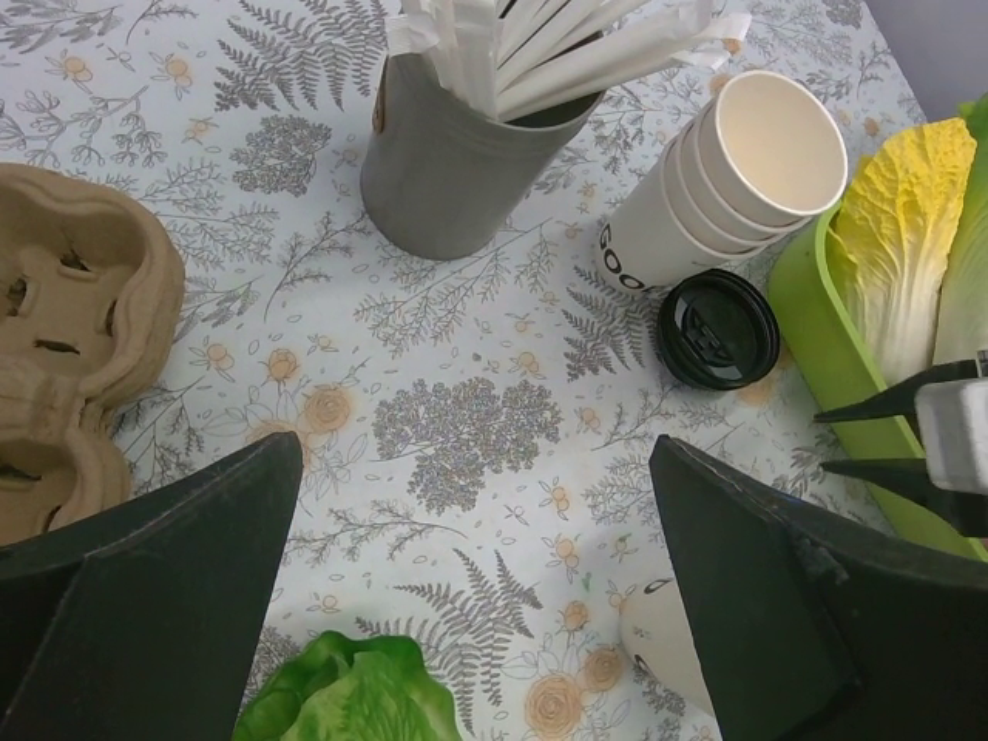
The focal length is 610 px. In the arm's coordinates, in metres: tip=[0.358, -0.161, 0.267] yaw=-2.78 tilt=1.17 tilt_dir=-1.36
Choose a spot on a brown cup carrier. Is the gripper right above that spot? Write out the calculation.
Brown cup carrier: at (90, 266)
Spot straight below the gripper: (350, 504)
Offset right in the image ≈ -0.149 m
Offset up in the image ≈ 0.116 m
Image right, in the arm's axes = (cos(yaw), sin(yaw)) = (cos(-2.78), sin(-2.78)) = (-0.935, -0.354)
Image up, in the arm's axes = (-sin(yaw), cos(yaw)) = (0.354, -0.935)
Move = offset right × image right + offset up × image up = -0.149 × (-0.935, -0.354) + 0.116 × (0.354, -0.935) = (0.180, -0.056) m
New position = tip + move = (0.358, -0.161) + (0.180, -0.056) = (0.538, -0.217) m
Length of the move = √(0.180² + (-0.056)²) = 0.189 m
Lined up (within 0.02 m)? 0.189 ≥ 0.02, so no
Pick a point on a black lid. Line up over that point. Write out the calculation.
Black lid: at (718, 331)
Spot straight below the gripper: (350, 504)
Offset right in the image ≈ 0.264 m
Offset up in the image ≈ 0.134 m
Image right, in the arm's axes = (cos(yaw), sin(yaw)) = (cos(-2.78), sin(-2.78)) = (-0.935, -0.354)
Image up, in the arm's axes = (-sin(yaw), cos(yaw)) = (0.354, -0.935)
Move = offset right × image right + offset up × image up = 0.264 × (-0.935, -0.354) + 0.134 × (0.354, -0.935) = (-0.199, -0.219) m
New position = tip + move = (0.358, -0.161) + (-0.199, -0.219) = (0.159, -0.380) m
Length of the move = √((-0.199)² + (-0.219)²) = 0.296 m
Lined up before moving (within 0.02 m)? 0.296 ≥ 0.02, so no
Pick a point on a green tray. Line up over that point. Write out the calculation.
Green tray: at (831, 355)
Spot straight below the gripper: (350, 504)
Offset right in the image ≈ 0.342 m
Offset up in the image ≈ 0.115 m
Image right, in the arm's axes = (cos(yaw), sin(yaw)) = (cos(-2.78), sin(-2.78)) = (-0.935, -0.354)
Image up, in the arm's axes = (-sin(yaw), cos(yaw)) = (0.354, -0.935)
Move = offset right × image right + offset up × image up = 0.342 × (-0.935, -0.354) + 0.115 × (0.354, -0.935) = (-0.279, -0.229) m
New position = tip + move = (0.358, -0.161) + (-0.279, -0.229) = (0.079, -0.390) m
Length of the move = √((-0.279)² + (-0.229)²) = 0.361 m
Lined up before moving (within 0.02 m)? 0.361 ≥ 0.02, so no
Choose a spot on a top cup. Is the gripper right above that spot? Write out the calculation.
Top cup: at (774, 158)
Spot straight below the gripper: (350, 504)
Offset right in the image ≈ 0.205 m
Offset up in the image ≈ 0.189 m
Image right, in the arm's axes = (cos(yaw), sin(yaw)) = (cos(-2.78), sin(-2.78)) = (-0.935, -0.354)
Image up, in the arm's axes = (-sin(yaw), cos(yaw)) = (0.354, -0.935)
Move = offset right × image right + offset up × image up = 0.205 × (-0.935, -0.354) + 0.189 × (0.354, -0.935) = (-0.125, -0.249) m
New position = tip + move = (0.358, -0.161) + (-0.125, -0.249) = (0.233, -0.410) m
Length of the move = √((-0.125)² + (-0.249)²) = 0.279 m
Lined up (within 0.02 m)? 0.279 ≥ 0.02, so no
